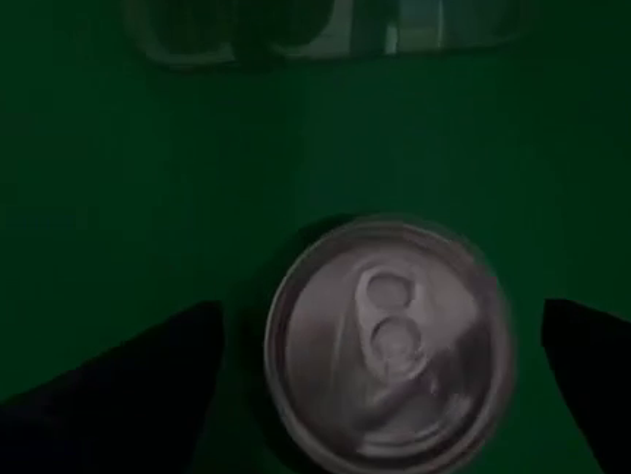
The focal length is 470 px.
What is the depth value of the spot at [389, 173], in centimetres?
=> 24.1 centimeters
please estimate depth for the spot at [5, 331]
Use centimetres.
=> 19.9 centimeters
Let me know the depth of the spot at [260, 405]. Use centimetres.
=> 20.8 centimeters
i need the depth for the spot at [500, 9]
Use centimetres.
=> 27.4 centimeters
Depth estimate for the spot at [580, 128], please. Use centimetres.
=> 26.5 centimeters
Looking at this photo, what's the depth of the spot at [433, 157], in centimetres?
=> 24.6 centimeters
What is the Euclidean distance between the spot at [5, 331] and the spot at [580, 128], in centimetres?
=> 30.6 centimeters
